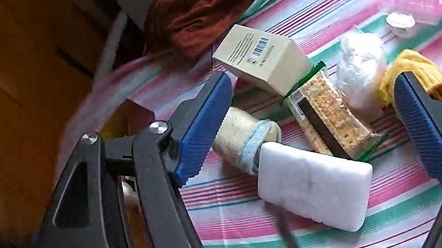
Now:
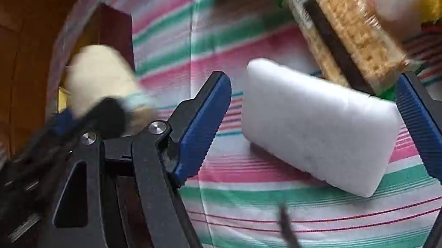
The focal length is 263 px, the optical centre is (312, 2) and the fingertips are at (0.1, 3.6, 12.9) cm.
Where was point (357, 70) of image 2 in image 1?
[338, 144]
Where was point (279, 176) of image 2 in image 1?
[288, 227]
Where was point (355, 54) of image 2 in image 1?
[336, 134]
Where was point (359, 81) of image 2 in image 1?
[340, 151]
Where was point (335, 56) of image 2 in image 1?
[322, 137]
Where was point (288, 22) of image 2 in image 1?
[288, 117]
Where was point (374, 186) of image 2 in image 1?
[359, 225]
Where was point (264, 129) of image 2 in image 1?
[274, 190]
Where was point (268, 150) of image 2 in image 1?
[277, 204]
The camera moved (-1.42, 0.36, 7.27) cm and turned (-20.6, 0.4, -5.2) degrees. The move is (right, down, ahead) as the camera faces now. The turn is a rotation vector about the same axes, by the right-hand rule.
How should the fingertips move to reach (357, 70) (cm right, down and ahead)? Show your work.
In image 1: (338, 144)
Lens distortion: large, but it has little effect on this depth
With the camera's turn undone = (338, 144) rotated by (20.6, -0.4, 5.2) degrees = (326, 39)
Shift in x = 326 − 357 = -31 px
Pixels from centre = 326 − 312 = 14 px
Depth = (focal length × move right − pixels from centre × move ahead) ÷ shift = (263 × (-1.42) − 14 × 7.27) ÷ (-31) = (-373.46 − 101.78) ÷ (-31) = -475.24 ÷ (-31) = 15.3 cm
Right of the camera ≈ 2.7 cm
Down from the camera ≈ 4.1 cm
From the fingertips = (right, down, depth) − fingertips = (2.7, 4.1, 15.3) − (0.1, 3.6, 12.9) = (2.6, 0.5, 2.4) cm
If I closed now, would that point be between the fingertips? no
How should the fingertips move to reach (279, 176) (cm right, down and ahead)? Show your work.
In image 1: (288, 227)
Lens distortion: too large to triangulate
Depth ≈ 15.2 cm
Right of the camera ≈ -2.3 cm
Down from the camera ≈ 12.0 cm
From the fingertips = (right, down, depth) − fingertips = (-2.3, 12.0, 15.2) − (0.1, 3.6, 12.9) = (-2.4, 8.4, 2.3) cm
If I closed now, would that point be between the fingertips? no
